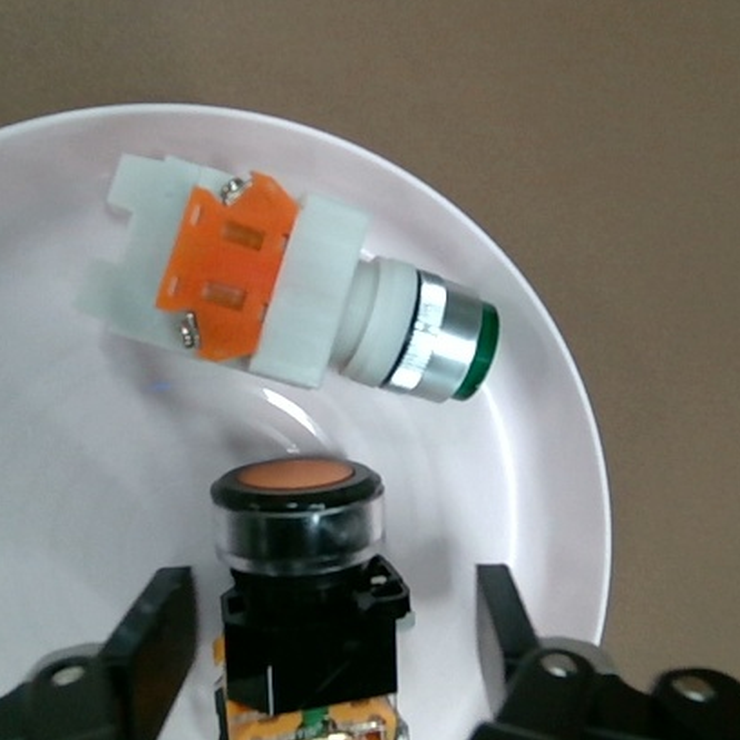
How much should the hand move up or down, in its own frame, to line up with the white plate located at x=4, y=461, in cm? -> 3.7cm up
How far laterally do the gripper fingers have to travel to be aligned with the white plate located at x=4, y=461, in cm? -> 6.6cm to the left
